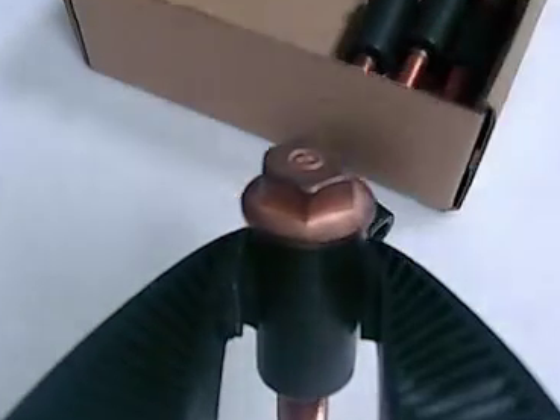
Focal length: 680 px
The camera sees the box @ (211, 59) at a depth of 27 cm.
The real-world distance between the surface at (453, 355) and the box @ (211, 59) is approximately 19 cm.
The vector from the black sleeve @ (305, 310) to the surface at (554, 161) has a length of 19 cm.
